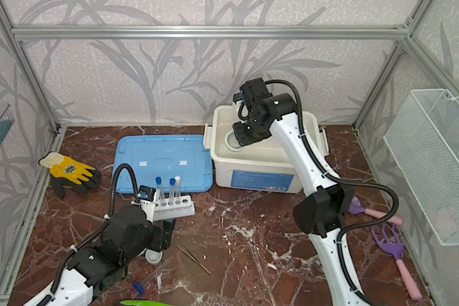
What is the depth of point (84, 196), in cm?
104.1
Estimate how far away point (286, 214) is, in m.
1.002
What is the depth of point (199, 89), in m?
1.174
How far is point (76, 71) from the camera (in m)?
1.103
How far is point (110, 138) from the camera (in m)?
1.213
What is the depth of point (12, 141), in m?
1.021
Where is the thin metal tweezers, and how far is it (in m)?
(190, 255), 0.903 m
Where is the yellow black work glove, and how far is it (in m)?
(66, 174), 1.065 m
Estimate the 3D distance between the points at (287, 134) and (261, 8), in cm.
46.8
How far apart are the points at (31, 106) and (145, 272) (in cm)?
71.3
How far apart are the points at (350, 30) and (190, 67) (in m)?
0.513
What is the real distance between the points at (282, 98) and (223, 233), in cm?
45.0
